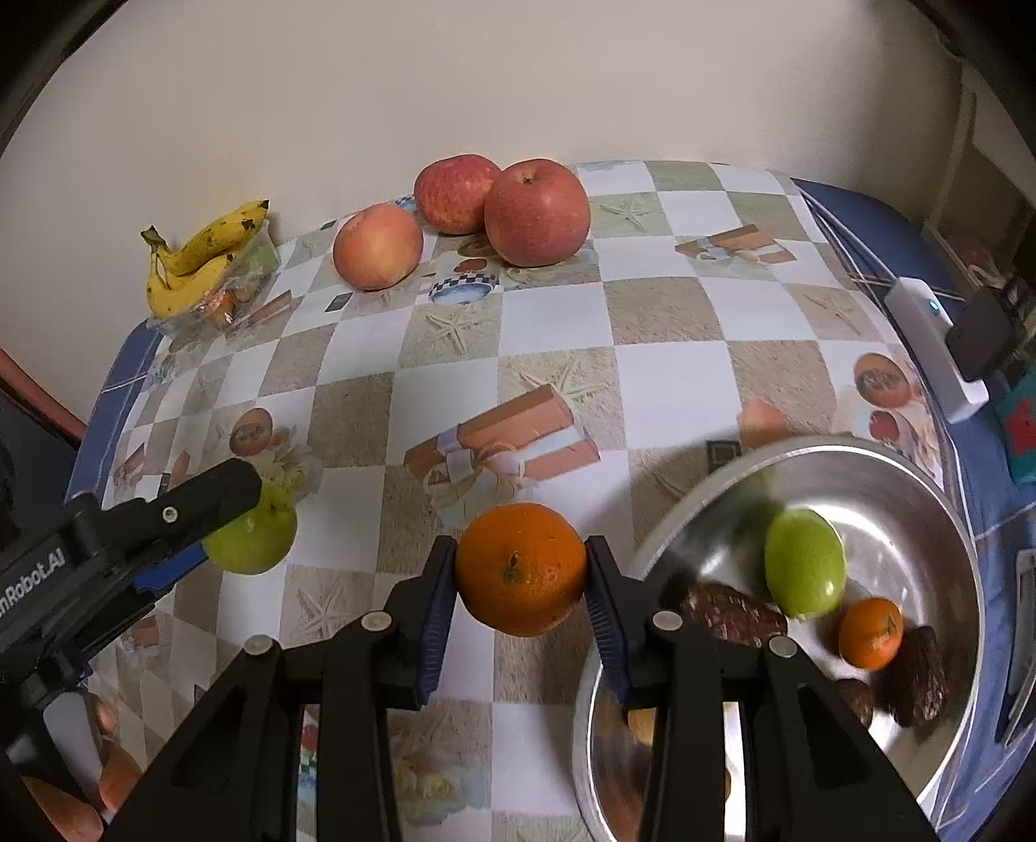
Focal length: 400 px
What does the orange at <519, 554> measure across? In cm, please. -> Approx. 3.6 centimetres
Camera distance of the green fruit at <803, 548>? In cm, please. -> Approx. 12.7 centimetres
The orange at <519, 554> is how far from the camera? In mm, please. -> Approx. 102 millimetres
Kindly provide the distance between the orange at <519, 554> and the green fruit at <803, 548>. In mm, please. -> Approx. 120 millimetres
